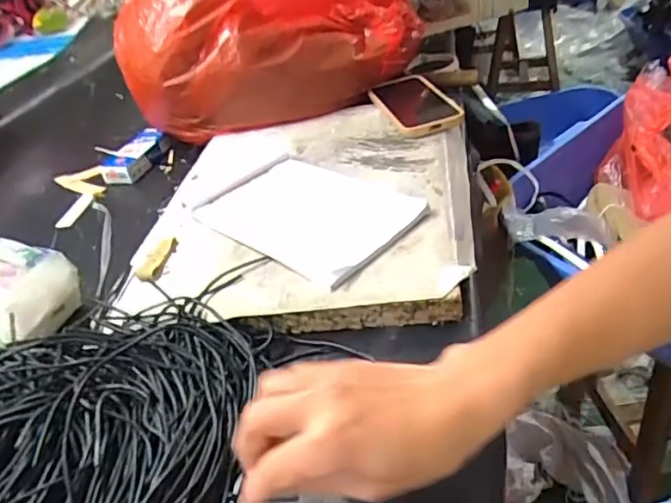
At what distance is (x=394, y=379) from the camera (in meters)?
0.286

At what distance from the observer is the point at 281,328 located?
0.449 metres

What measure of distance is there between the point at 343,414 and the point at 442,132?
0.429 meters

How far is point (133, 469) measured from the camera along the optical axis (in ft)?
1.145

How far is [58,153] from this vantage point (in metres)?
0.808

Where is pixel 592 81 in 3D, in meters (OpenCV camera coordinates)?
(1.055, -0.700, 2.185)

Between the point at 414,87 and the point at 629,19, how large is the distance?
2.210 metres

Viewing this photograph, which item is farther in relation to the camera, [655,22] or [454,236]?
[655,22]

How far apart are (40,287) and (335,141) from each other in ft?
1.110

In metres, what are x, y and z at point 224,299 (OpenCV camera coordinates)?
(-0.085, 0.038, 0.452)

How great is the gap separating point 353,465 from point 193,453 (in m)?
0.130

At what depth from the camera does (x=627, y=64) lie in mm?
2235

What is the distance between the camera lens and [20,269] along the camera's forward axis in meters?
0.472

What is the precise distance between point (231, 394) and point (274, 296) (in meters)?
0.089

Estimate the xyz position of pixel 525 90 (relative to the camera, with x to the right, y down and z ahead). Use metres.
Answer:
(0.672, -0.569, 1.905)

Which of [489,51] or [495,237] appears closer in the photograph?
[495,237]

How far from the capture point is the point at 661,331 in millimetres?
296

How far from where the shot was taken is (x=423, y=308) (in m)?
0.419

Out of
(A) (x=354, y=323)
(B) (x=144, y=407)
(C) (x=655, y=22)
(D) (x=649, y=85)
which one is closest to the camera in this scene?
(B) (x=144, y=407)

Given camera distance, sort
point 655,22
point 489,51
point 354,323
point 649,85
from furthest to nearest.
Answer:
point 489,51, point 655,22, point 649,85, point 354,323

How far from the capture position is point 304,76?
0.702 meters

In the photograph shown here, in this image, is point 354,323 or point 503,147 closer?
point 354,323

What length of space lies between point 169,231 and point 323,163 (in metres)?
0.178
